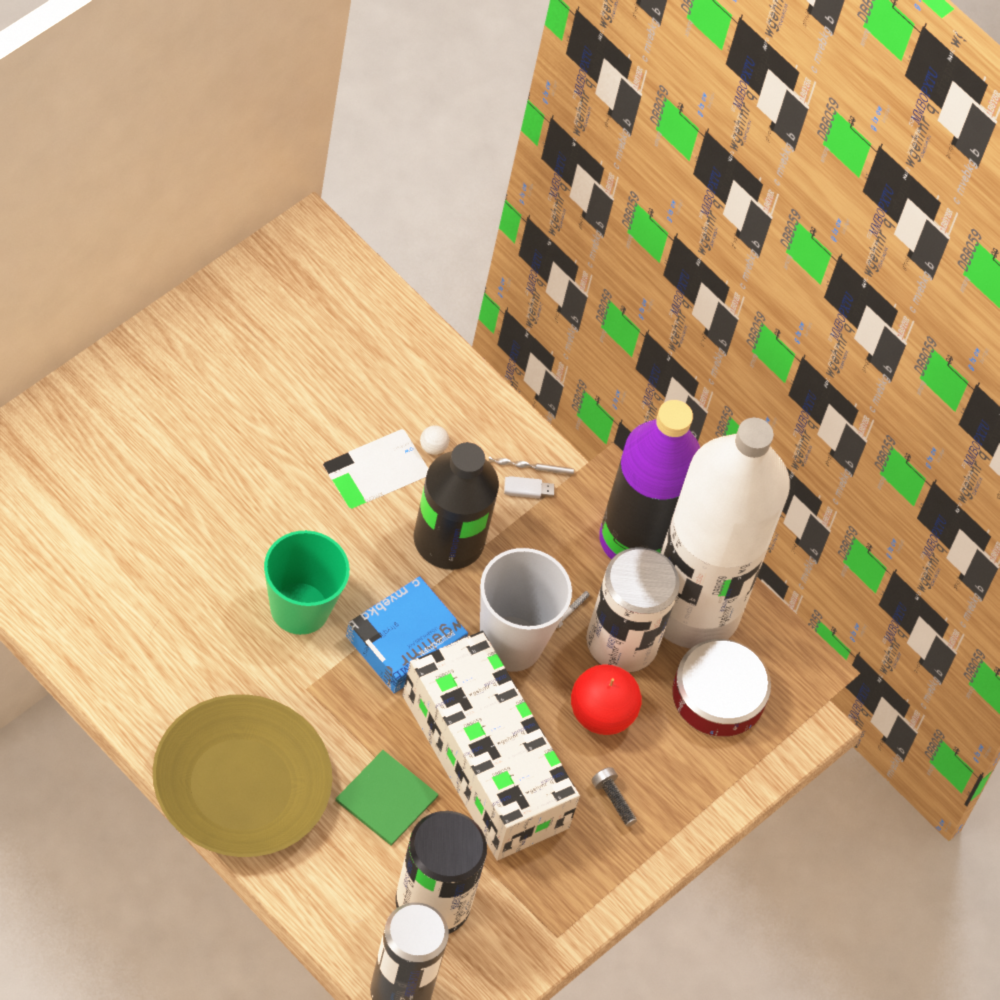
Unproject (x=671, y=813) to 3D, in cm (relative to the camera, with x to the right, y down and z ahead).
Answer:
(15.2, 27.7, 346.0)

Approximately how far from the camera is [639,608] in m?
3.420

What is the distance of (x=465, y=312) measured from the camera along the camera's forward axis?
4506 mm

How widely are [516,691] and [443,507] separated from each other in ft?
0.585

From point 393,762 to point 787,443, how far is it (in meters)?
0.751

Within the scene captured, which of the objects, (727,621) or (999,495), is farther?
(999,495)

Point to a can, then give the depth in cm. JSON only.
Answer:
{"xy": [632, 609], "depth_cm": 342.0}

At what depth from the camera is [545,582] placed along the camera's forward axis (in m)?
3.477

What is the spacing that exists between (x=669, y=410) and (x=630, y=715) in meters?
0.274

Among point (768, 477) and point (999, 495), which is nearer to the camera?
point (768, 477)

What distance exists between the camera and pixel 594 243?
4.085m

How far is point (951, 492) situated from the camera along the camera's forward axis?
12.568 ft

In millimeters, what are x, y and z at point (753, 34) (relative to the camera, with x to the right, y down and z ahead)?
(235, -432, 3633)

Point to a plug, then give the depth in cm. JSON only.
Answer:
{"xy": [527, 487], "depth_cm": 359.7}

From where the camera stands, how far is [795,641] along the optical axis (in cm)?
356.2

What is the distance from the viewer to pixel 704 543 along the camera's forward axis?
11.116 feet

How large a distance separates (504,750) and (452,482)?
245mm

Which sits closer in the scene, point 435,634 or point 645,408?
point 435,634

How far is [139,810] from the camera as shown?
414.5 centimetres
